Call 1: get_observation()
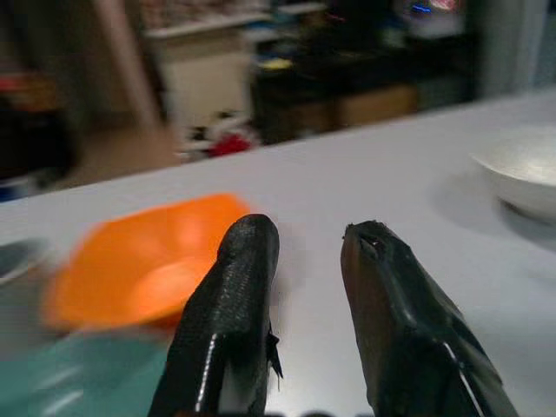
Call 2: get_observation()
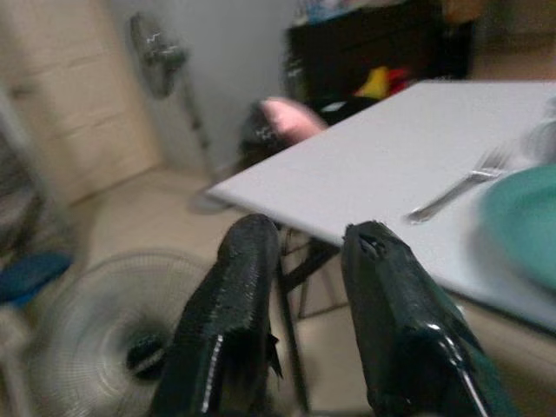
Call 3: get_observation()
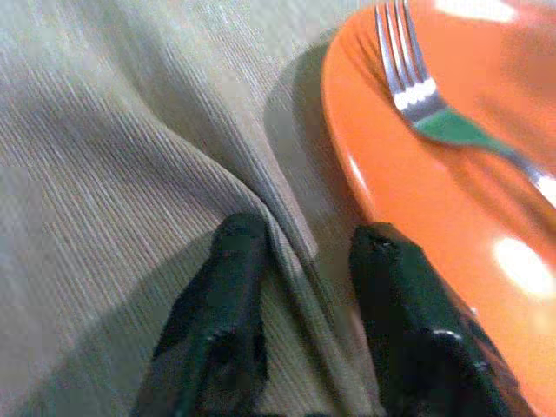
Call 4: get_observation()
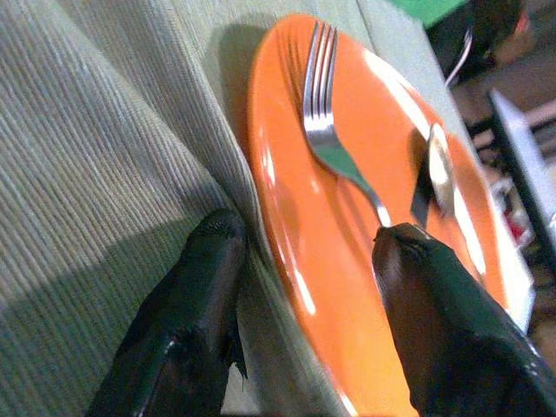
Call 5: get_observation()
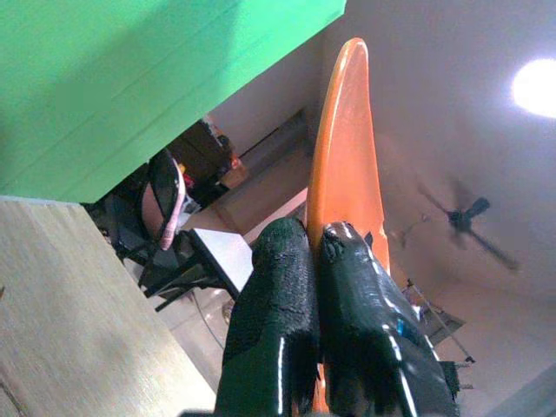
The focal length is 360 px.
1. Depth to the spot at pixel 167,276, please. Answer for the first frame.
about 358mm
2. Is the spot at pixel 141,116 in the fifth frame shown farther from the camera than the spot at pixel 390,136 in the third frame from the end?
yep
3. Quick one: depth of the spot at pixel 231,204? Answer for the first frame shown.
about 381mm
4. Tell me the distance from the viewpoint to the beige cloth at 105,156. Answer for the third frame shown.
about 101mm
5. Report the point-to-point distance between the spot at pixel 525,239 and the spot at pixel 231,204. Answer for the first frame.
about 297mm
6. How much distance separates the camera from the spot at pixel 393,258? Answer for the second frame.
about 73mm
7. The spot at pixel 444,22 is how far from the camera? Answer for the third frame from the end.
about 159mm
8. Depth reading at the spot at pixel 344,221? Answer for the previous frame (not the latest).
about 144mm
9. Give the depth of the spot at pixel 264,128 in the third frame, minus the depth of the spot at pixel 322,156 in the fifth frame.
32mm
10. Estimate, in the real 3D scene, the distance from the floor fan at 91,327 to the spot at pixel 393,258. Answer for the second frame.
about 810mm
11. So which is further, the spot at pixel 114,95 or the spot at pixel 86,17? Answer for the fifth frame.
the spot at pixel 114,95
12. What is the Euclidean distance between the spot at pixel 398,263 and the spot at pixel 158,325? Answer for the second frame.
about 786mm
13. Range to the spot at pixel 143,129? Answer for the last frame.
about 438mm
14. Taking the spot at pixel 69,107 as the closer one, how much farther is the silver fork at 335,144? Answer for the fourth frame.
about 81mm
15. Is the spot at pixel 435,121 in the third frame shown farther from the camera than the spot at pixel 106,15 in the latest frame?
nope
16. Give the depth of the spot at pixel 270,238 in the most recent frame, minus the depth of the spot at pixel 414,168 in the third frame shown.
-47mm
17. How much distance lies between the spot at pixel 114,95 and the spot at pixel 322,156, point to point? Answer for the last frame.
about 330mm
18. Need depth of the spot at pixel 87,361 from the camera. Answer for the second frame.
about 710mm
